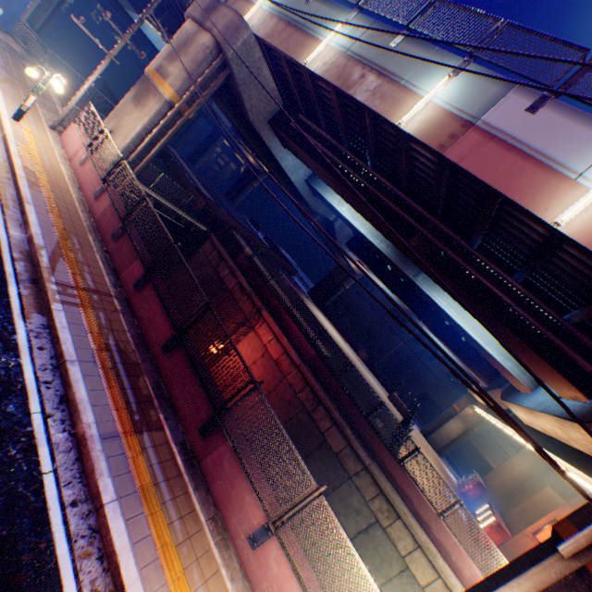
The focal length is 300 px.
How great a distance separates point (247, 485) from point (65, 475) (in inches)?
121

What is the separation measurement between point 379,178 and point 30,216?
38.5 feet

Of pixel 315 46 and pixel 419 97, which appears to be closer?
pixel 419 97

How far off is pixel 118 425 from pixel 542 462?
99.3 ft

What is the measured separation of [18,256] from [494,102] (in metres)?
12.6

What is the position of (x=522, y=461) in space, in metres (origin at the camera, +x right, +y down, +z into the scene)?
(19.45, 14.20, 25.45)

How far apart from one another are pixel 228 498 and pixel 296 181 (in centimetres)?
1895

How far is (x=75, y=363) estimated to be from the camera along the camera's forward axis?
5.88 meters

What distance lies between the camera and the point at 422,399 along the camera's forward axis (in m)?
46.1

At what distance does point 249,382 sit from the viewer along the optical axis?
6250 millimetres

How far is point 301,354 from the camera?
17547mm

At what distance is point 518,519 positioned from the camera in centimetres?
1880

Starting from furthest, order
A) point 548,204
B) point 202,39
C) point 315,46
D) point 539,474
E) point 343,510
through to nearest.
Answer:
point 539,474, point 343,510, point 202,39, point 315,46, point 548,204

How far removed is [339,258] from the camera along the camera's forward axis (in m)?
35.8

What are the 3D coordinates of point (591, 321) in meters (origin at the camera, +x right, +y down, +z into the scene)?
(8.44, 0.73, 8.45)

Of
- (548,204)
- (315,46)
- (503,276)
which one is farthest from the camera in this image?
(315,46)

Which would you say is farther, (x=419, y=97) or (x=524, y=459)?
(x=524, y=459)

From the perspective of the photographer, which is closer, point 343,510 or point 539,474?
point 343,510

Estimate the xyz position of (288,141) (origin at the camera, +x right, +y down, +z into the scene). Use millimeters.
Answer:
(-425, -8317, 15984)

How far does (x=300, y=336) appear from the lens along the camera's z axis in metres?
17.9

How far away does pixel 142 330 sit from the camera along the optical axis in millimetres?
8109

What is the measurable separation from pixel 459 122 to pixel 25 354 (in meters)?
11.6

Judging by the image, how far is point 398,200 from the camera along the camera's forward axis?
1208 centimetres
